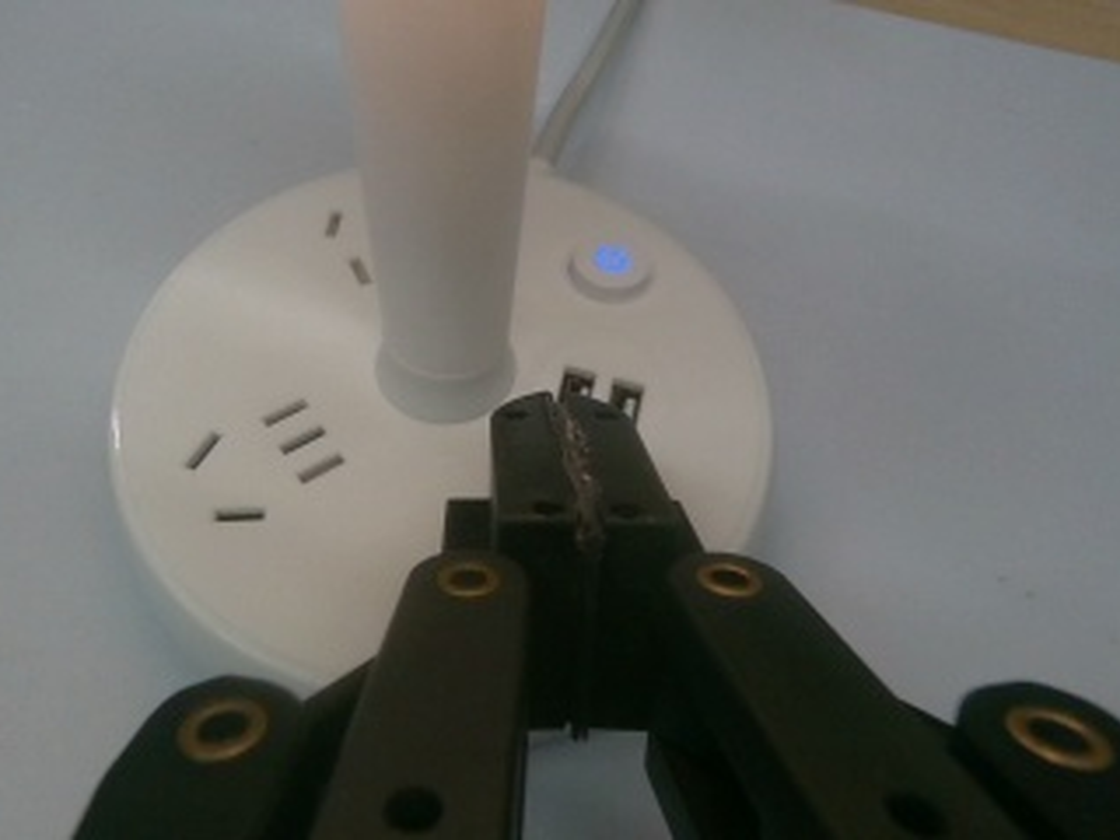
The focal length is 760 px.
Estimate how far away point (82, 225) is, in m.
0.19
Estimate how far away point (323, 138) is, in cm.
21.4
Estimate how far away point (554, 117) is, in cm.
22.3
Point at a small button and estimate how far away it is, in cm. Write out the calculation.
Pixel: (610, 271)
Edges: (568, 269), (649, 269)
Apparent span = 649 - 568 = 81 px
True span ≈ 1.6 cm
Distance = focal length * true span / apparent span = 760 * 1.6 / 81 = 15.0 cm
